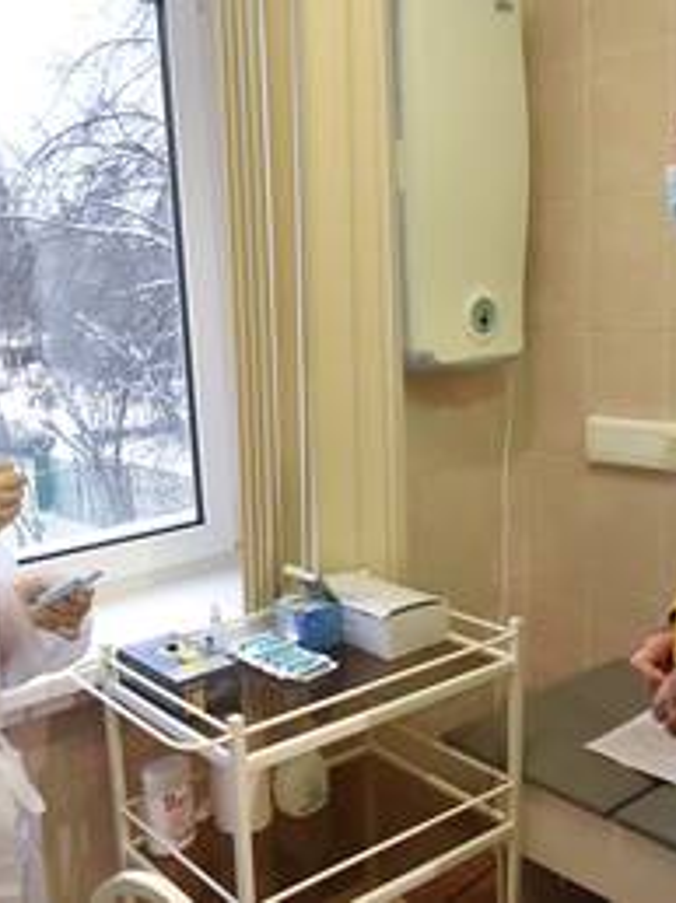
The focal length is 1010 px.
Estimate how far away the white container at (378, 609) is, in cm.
150.2
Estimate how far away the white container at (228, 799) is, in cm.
156.2
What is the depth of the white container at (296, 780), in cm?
166.0
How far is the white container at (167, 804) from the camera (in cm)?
148.3
